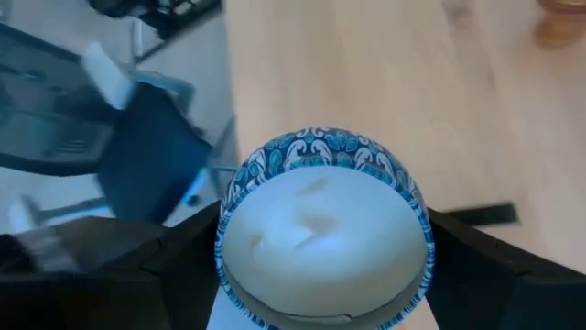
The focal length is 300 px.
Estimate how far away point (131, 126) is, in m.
1.176
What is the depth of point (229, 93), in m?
1.627
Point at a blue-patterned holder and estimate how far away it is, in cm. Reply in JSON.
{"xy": [318, 146], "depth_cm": 7.3}
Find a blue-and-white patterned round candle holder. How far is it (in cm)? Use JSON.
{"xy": [326, 255], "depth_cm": 8.4}
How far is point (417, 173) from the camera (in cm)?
20.3
